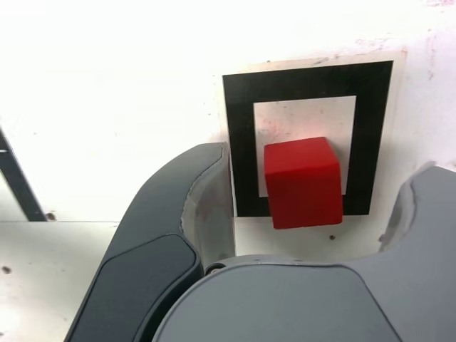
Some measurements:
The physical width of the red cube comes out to 39 millimetres.
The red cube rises 42 millimetres from the work surface.
